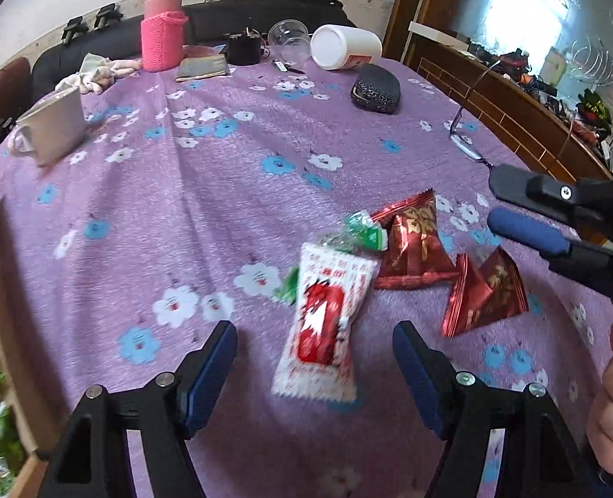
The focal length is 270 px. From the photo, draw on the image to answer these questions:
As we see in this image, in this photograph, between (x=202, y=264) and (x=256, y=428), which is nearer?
(x=256, y=428)

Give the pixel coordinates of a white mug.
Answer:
(54, 126)

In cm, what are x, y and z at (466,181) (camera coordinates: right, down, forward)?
(17.1, -7.4, 24.5)

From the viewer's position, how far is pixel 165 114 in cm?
23.5

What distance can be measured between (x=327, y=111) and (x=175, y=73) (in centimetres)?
27.5

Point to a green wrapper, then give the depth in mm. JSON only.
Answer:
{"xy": [362, 232], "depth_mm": 151}

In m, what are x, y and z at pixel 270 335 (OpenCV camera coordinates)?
(-0.018, 0.044, 0.130)

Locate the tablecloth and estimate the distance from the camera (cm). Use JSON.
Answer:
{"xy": [229, 203], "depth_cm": 17.5}

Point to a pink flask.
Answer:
(162, 32)

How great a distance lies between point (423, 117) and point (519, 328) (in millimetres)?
297

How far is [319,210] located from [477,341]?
13.8cm

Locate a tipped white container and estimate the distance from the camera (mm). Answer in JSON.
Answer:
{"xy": [345, 48], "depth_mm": 333}

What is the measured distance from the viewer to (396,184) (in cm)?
21.5

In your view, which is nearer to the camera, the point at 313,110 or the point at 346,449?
the point at 346,449

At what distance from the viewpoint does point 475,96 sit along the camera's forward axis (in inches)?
30.08

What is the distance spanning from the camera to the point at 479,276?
5.51 inches

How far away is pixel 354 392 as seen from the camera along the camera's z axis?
0.384 ft

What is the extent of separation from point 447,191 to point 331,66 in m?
0.306

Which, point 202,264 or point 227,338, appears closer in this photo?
point 227,338

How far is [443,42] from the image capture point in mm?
811

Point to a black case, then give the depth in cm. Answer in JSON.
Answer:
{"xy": [375, 89], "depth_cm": 28.2}

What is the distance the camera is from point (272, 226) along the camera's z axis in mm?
170

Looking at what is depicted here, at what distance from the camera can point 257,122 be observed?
0.239 m
